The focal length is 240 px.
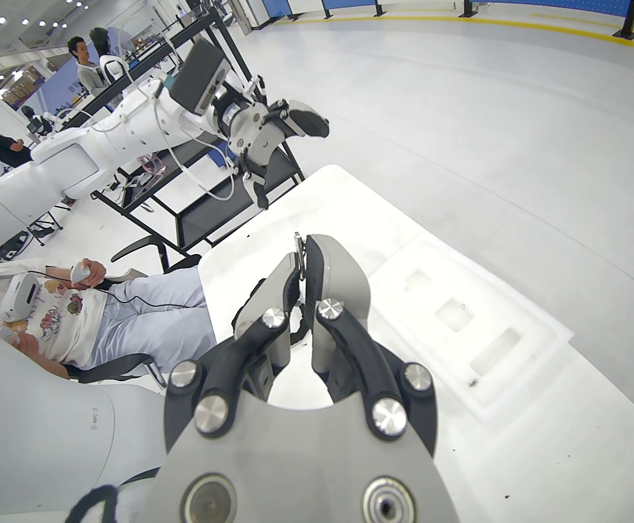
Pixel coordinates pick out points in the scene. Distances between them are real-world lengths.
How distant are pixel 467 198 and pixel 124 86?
1601mm

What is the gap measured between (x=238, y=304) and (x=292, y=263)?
595 millimetres

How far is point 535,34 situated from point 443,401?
2.979 m

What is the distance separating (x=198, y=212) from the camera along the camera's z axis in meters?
1.420

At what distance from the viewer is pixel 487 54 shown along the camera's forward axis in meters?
1.780

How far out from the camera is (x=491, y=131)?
1378mm

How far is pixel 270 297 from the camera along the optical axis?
3.90 inches

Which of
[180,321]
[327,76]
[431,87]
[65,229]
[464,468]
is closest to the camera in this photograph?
[464,468]

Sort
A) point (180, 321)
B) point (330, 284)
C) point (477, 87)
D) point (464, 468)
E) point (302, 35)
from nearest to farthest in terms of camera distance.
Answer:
point (330, 284) < point (464, 468) < point (180, 321) < point (477, 87) < point (302, 35)

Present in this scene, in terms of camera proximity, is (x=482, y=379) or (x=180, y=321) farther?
(x=180, y=321)

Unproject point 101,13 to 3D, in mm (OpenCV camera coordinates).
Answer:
(-3851, -4418, 3774)

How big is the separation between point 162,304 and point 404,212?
1.246 meters

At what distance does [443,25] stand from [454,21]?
13.3 cm

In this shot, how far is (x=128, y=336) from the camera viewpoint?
0.787 meters

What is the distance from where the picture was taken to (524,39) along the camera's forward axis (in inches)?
67.60

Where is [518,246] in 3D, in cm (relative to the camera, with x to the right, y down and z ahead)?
(92.7, -2.8, 101.0)

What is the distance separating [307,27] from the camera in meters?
3.787

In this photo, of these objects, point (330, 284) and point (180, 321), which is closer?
point (330, 284)

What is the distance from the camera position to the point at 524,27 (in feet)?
5.929

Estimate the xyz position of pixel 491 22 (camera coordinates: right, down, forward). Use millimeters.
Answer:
(1742, -2218, 2016)

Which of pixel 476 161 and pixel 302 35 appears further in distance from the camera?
pixel 302 35

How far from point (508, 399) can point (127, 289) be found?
1.175 metres

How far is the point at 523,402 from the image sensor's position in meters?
0.349
